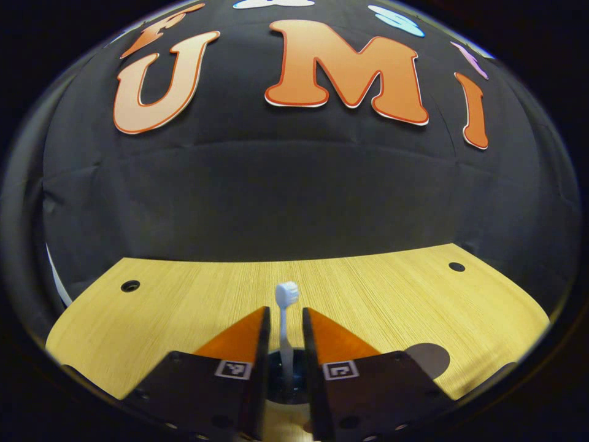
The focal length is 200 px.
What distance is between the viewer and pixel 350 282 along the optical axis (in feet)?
1.363

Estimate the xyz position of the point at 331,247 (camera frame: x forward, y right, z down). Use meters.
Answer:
(0.504, 0.096, 0.079)

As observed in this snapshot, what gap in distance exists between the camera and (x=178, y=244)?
1.513 ft

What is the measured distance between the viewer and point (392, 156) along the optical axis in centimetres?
40.9

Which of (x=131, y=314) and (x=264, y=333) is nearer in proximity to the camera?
(x=264, y=333)

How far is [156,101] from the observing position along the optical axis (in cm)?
29.0

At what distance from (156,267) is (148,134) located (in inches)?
16.01

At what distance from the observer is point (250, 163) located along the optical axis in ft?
1.298

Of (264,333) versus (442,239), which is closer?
(264,333)

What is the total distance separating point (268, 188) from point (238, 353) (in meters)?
0.383

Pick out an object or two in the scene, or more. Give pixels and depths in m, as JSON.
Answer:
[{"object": "toothbrush", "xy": [286, 293], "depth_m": 0.144}]

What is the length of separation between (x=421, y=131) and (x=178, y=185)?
0.626 m

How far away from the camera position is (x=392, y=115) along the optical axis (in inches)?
14.04

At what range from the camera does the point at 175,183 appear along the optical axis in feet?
1.295

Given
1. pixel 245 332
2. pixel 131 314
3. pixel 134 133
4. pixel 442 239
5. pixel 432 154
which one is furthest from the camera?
pixel 442 239

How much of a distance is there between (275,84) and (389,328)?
1.896 ft

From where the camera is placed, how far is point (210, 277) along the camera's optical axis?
1.409 ft

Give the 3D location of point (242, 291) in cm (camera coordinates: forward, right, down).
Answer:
(39.0, -11.1, 17.3)
